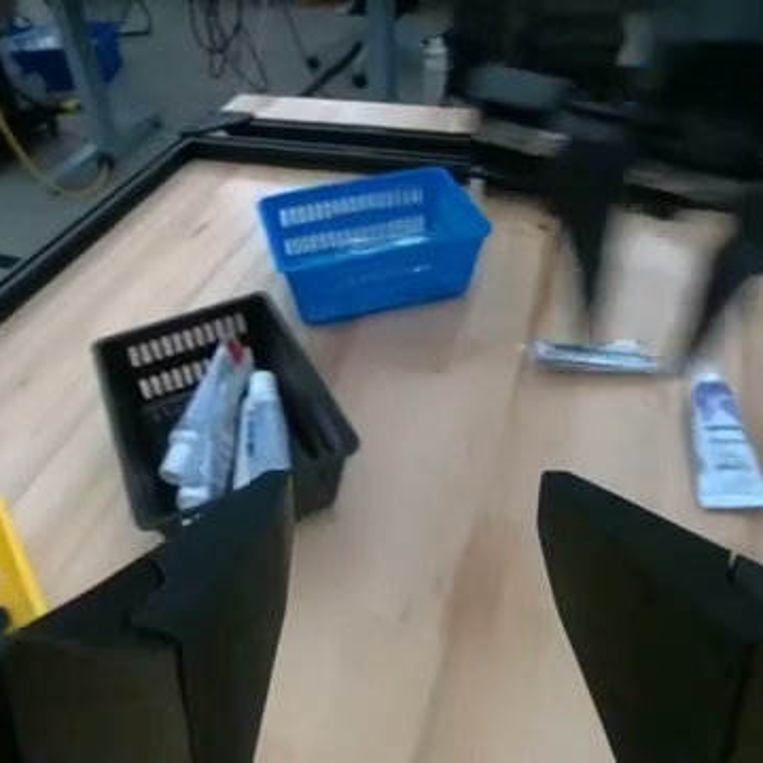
1. The tube at column 717, row 444 is to the right of the end effector, true? Yes or no?
Yes.
